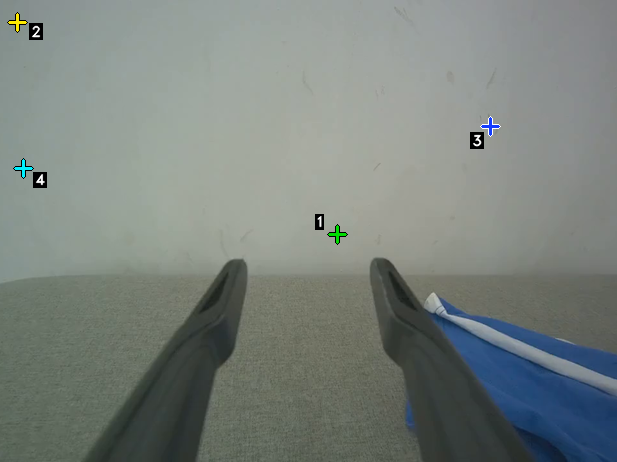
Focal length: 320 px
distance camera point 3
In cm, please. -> roughly 46.4 cm
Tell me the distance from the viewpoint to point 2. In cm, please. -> roughly 35.6 cm
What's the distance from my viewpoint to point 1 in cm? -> roughly 53.3 cm
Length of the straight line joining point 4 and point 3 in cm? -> roughly 67.9 cm
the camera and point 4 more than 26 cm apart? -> yes
